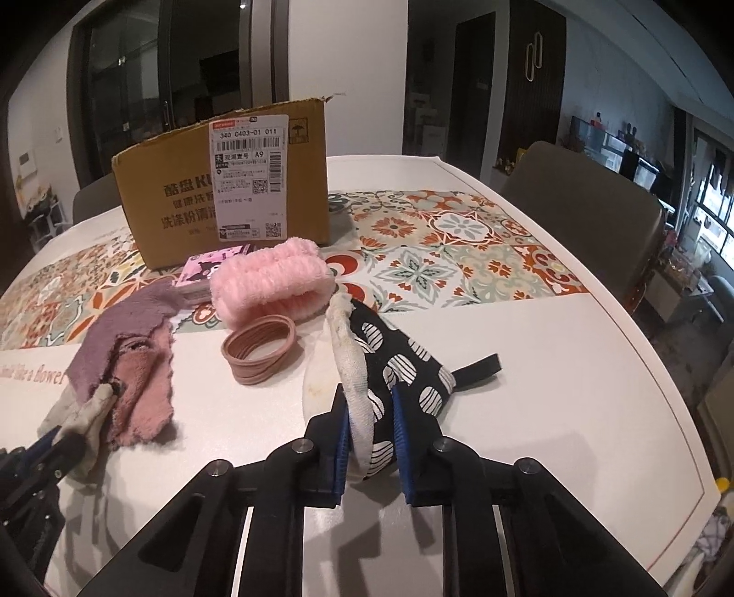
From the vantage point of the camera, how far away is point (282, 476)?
0.206 feet

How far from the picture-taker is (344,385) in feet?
0.350

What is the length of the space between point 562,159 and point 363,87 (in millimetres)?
1168

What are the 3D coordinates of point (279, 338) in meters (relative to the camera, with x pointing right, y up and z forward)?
(-0.065, -0.015, 0.192)

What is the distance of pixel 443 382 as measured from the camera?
0.149m

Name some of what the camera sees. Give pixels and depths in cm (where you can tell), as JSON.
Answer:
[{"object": "spotted mitt", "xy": [394, 362], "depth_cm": 13.2}, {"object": "hair ties", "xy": [261, 351]}]

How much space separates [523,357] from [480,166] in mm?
2886

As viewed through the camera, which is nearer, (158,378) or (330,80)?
(158,378)

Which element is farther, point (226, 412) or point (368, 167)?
point (368, 167)

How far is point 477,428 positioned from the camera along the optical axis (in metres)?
0.149

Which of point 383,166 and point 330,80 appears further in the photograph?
point 330,80

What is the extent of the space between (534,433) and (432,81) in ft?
13.299

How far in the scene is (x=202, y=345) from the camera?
0.188m

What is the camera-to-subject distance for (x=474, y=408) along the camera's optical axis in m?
0.158

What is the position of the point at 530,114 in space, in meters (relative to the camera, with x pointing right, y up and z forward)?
(1.422, 1.805, 1.750)

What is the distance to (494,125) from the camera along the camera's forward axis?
1.962 m

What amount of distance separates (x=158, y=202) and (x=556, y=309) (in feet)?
1.323

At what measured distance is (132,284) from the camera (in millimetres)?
247
